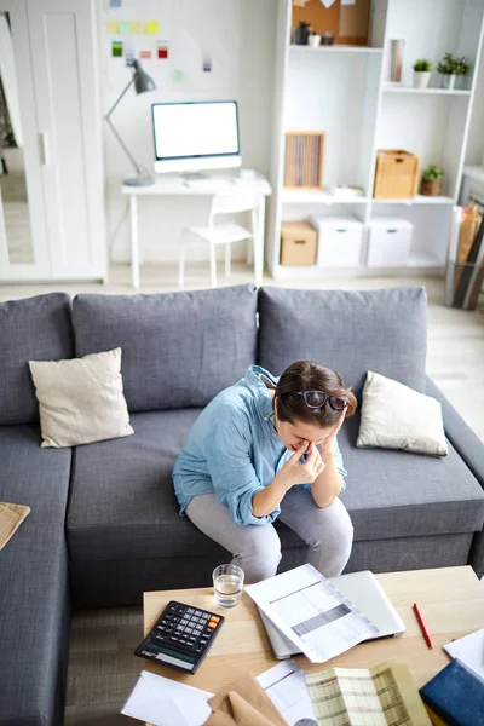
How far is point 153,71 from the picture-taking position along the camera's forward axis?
4.66 meters

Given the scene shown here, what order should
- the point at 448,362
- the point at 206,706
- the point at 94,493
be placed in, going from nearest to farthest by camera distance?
the point at 206,706, the point at 94,493, the point at 448,362

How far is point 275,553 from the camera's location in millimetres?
1959

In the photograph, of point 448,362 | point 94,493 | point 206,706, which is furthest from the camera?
point 448,362

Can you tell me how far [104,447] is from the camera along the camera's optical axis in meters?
2.33

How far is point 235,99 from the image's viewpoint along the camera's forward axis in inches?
189

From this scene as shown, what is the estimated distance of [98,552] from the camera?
6.68ft

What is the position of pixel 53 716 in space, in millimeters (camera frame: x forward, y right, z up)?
(1583, -417, -785)

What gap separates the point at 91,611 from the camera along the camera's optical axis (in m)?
2.19

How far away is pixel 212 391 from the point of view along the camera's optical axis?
8.28 ft

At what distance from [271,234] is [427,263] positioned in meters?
1.16

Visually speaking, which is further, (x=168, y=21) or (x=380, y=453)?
(x=168, y=21)

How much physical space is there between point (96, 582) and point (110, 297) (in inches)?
37.5

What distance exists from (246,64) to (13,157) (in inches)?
64.8

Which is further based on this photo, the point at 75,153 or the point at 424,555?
the point at 75,153

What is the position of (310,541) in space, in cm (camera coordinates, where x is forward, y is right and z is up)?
(202, 19, -50)

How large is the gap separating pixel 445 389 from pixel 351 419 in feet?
4.34

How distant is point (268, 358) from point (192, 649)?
1.15m

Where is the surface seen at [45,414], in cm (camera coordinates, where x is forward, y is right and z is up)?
(233, -64, -17)

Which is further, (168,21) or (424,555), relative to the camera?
(168,21)

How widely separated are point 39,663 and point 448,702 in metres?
0.87

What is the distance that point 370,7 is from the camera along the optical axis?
459cm

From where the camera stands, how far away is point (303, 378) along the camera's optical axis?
174cm
